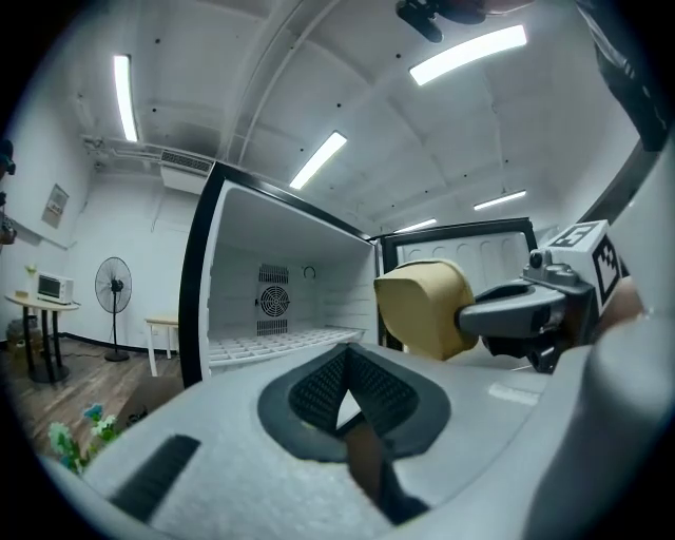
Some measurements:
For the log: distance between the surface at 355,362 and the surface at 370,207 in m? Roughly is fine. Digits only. 4.9
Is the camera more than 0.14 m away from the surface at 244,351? Yes
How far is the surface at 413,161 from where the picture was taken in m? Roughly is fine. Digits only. 2.8
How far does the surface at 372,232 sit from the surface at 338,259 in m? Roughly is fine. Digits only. 4.5
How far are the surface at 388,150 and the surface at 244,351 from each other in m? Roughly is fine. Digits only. 3.5
